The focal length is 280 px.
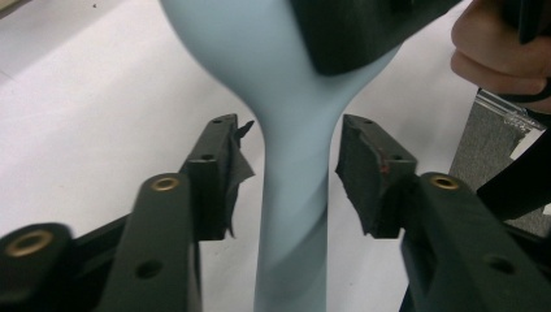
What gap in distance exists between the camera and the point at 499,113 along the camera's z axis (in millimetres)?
1055

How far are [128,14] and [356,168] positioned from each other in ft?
0.707

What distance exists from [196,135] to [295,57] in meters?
0.128

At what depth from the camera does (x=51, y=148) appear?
166 mm

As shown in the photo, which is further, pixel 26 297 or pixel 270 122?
pixel 270 122

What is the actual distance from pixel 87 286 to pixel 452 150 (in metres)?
0.219

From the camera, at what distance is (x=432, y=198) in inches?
2.77

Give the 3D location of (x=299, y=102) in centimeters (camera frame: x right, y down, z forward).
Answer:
(0.6, -1.4, 7.5)

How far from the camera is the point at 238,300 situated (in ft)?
0.478

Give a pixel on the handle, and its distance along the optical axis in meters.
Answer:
[293,215], 0.091 meters

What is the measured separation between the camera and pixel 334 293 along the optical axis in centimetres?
15.3

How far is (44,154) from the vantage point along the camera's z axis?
0.165 meters

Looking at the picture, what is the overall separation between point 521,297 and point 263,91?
0.064m

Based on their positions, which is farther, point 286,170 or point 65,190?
point 65,190

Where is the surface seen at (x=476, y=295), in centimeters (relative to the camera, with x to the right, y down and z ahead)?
(3.4, 2.3, 4.7)

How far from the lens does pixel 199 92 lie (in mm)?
194

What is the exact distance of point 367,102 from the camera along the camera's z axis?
0.681 ft

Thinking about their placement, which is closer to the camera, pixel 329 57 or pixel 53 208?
pixel 329 57
